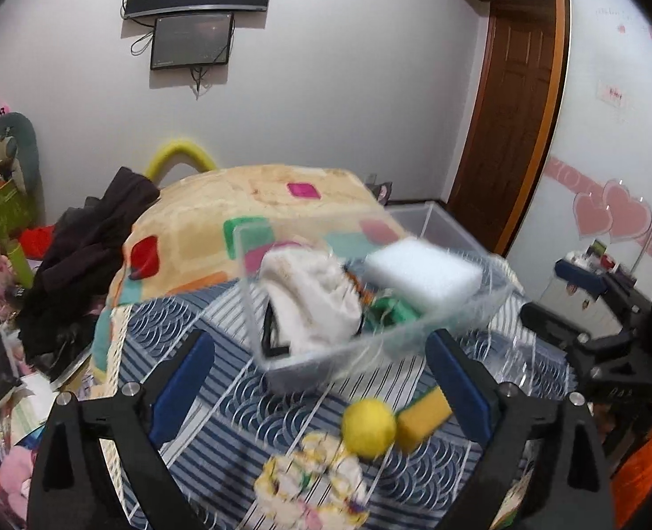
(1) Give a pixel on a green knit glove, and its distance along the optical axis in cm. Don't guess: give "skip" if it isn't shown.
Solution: skip
(2) Find the depth of the yellow ball. Don't guess: give "skip" if it isn't shown.
Solution: 16.6cm or so.
(3) Compute the depth of the point at (221, 357) in camera coordinates.
Solution: About 23.4cm from the camera.
(4) Distance from camera: which is greater, the point at (470, 145) or the colourful blanket at pixel (254, 205)? Don't guess: give "skip" if it isn't shown.
Solution: The point at (470, 145) is the more distant one.
(5) Is there a white cloth pouch in this image? Return a boolean.
Solution: True
(6) Now determine: the point at (518, 221) or the point at (254, 181), which is farther from the camera?
Solution: It would be the point at (518, 221).
(7) Find a white sponge block and give the pixel. Don't guess: give "skip" if it isn't shown.
Solution: (423, 274)
